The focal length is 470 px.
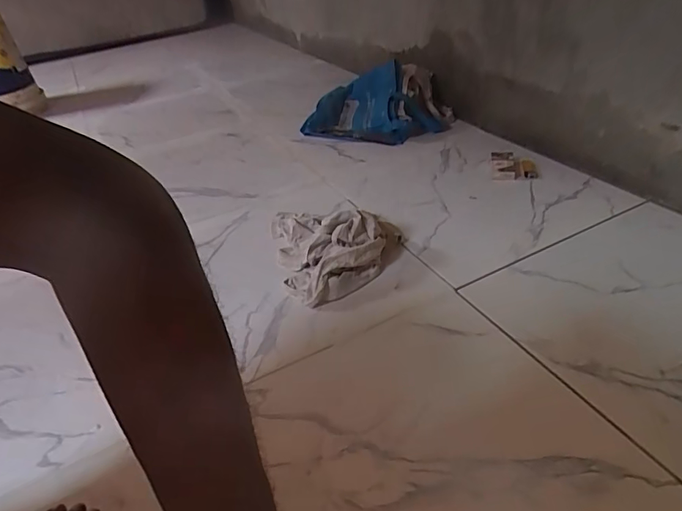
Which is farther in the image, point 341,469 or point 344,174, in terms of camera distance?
point 344,174

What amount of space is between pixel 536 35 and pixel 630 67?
36.7 centimetres

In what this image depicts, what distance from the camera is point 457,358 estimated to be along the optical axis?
0.692 meters

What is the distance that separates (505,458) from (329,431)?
0.217 meters

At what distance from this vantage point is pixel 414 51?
1608 mm

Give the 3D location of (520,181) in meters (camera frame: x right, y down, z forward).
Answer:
(0.420, -0.174, 1.091)

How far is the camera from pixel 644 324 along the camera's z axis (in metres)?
0.704

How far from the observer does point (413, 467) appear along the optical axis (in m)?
0.558

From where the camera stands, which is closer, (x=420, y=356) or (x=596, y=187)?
(x=420, y=356)

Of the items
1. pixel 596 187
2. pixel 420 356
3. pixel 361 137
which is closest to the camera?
pixel 420 356

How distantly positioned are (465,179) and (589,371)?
59.8 cm

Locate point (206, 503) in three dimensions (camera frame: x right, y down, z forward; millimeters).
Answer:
(-71, 130, 246)

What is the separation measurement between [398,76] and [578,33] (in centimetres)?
51.5

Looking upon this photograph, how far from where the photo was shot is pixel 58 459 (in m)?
0.604

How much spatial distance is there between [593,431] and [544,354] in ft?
0.419

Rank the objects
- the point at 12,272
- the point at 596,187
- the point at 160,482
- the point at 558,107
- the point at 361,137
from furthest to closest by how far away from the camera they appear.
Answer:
the point at 361,137, the point at 558,107, the point at 596,187, the point at 12,272, the point at 160,482

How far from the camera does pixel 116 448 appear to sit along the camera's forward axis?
60.8 cm

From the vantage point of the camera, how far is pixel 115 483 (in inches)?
22.34

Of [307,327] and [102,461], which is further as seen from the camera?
[307,327]

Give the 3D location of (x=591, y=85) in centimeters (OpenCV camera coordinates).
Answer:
(56.0, -38.2, 104.5)

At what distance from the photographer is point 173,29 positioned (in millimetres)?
2217

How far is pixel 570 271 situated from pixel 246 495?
0.731m

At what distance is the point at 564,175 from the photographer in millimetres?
1123
